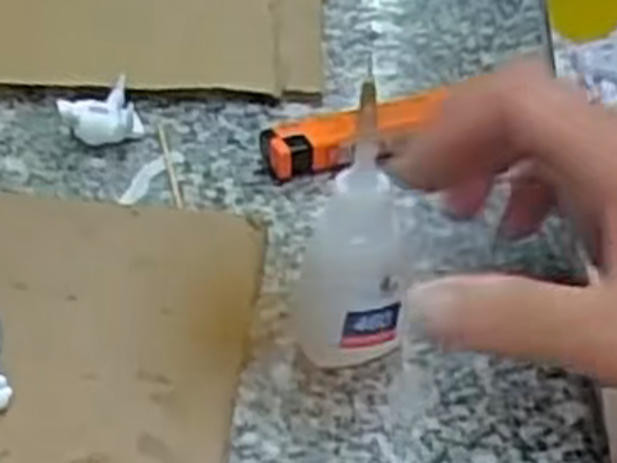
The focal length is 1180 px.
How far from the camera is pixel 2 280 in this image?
1.237 feet

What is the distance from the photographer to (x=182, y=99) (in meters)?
0.470

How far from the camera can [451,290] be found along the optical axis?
319 millimetres

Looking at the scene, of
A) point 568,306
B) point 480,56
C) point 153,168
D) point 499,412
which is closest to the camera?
point 568,306

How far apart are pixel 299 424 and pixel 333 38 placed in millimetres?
225

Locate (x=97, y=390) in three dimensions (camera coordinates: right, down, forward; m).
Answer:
(-0.062, 0.047, 0.343)

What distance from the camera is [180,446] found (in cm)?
32.8

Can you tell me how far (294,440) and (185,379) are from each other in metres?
0.037

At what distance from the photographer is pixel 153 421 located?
0.334 meters

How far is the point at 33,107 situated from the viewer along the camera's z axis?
46.6 centimetres

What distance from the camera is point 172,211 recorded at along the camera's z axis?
413mm

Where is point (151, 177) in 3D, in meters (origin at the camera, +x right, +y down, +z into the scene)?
(-0.058, -0.020, 0.433)

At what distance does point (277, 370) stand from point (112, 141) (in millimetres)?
134

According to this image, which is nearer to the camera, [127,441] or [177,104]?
[127,441]

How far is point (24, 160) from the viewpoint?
441mm

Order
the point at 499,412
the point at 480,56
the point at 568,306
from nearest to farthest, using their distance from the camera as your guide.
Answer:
the point at 568,306, the point at 499,412, the point at 480,56

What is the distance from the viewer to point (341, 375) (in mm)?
360

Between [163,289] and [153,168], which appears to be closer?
[163,289]

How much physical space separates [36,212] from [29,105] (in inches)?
2.92

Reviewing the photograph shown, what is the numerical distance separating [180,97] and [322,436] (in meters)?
0.182

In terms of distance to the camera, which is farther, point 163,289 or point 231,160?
point 231,160

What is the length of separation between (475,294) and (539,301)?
1.6 centimetres

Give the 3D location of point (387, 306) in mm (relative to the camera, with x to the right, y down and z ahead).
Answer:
(23, 22, 354)
